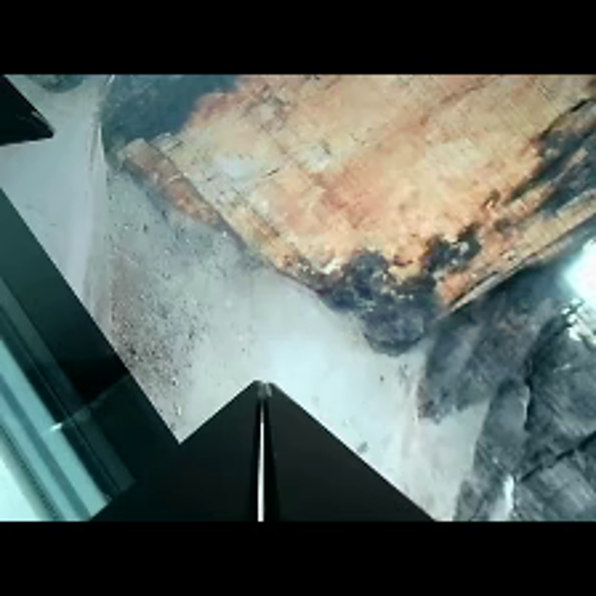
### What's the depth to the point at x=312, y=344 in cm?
39.9 cm.

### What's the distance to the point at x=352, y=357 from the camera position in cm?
39.1 cm.

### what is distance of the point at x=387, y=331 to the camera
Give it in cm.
39.0 cm.

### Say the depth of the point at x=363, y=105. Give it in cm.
42.3 cm.

